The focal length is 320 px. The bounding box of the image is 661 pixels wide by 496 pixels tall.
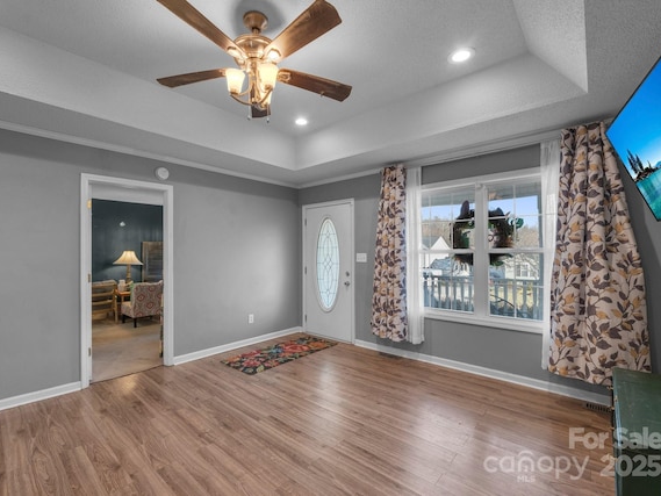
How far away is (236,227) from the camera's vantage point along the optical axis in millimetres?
4384

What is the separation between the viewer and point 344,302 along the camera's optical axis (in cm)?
468

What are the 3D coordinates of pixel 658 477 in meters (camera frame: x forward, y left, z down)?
(1.22, -1.20, 0.84)

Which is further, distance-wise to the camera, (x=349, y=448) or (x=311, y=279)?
(x=311, y=279)

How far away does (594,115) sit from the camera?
2.74 meters

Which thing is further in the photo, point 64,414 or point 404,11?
point 64,414

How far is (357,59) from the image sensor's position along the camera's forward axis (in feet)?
8.47

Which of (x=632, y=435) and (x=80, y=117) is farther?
(x=80, y=117)

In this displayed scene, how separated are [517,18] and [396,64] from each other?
2.80 feet

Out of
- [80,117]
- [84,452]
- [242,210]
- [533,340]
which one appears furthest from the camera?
[242,210]

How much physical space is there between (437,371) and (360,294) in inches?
55.0

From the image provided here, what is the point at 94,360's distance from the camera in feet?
12.4

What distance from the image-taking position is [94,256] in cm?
669

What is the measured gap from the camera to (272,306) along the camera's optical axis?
486 cm

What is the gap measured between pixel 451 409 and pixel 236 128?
355 centimetres

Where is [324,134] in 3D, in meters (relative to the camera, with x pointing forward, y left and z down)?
(3.96, 0.08, -1.41)

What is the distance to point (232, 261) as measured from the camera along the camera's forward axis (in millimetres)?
4335

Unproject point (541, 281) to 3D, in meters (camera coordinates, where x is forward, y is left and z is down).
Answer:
(3.24, -2.08, 0.33)

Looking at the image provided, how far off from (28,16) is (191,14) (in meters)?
1.44

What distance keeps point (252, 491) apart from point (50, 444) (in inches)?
62.0

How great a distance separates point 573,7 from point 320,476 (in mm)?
2879

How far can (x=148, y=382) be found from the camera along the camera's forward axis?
319cm

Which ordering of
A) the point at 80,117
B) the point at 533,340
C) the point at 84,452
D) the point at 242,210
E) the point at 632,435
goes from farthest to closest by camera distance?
the point at 242,210, the point at 533,340, the point at 80,117, the point at 84,452, the point at 632,435
